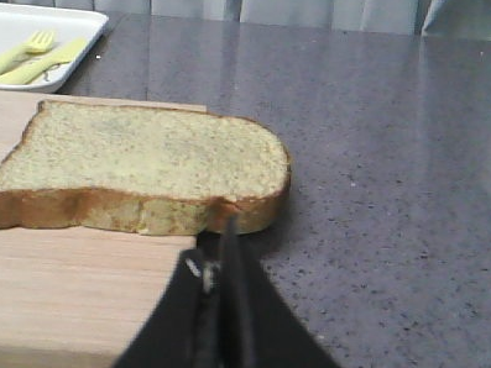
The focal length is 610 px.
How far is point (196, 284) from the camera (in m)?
0.096
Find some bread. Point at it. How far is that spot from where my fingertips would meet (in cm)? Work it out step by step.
Where the fingertips would meet: at (222, 293), depth ≈ 11.7 cm
Bread: at (120, 168), depth ≈ 29.5 cm
Forward = object depth - fingertip depth = 29.5 - 11.7 = 17.8 cm
Right of the fingertips ≈ -4.5 cm
Down from the fingertips ≈ -1.2 cm
Distance = √(forward² + right² + down²) = √(17.8² + (-4.5)² + (-1.2)²) = 18.4 cm
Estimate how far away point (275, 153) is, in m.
0.325
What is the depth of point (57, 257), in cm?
25.5
